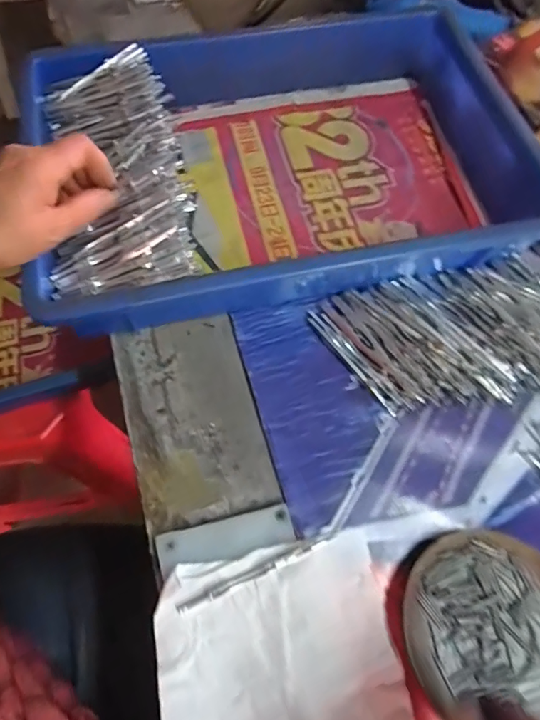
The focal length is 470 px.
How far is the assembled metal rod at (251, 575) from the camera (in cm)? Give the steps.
Edge pixels: (175, 610), (323, 536)
True size: about 10.9 cm
Apparent size = sqrt((323 - 175)^2 + (610 - 536)^2) = 165 px
Depth = focal length * true size / apparent size = 470 * 10.9 / 165 = 31.0 cm
